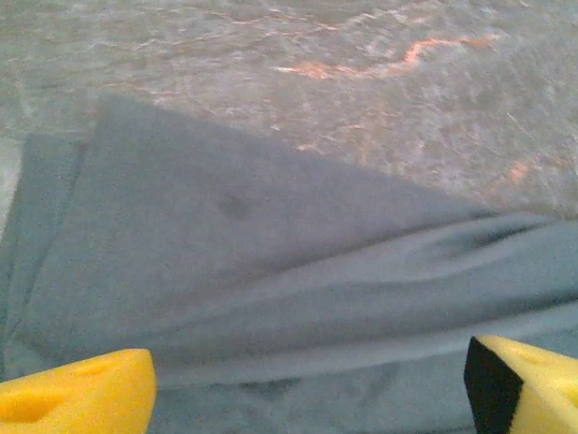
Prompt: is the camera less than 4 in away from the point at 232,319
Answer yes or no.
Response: no

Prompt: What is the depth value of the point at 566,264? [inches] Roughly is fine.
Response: approximately 11 in

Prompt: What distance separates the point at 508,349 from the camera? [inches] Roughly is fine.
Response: approximately 3 in

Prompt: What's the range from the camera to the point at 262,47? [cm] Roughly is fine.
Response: approximately 25 cm

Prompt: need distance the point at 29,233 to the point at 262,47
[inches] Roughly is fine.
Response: approximately 6 in

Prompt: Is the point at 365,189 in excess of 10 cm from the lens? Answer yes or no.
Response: yes

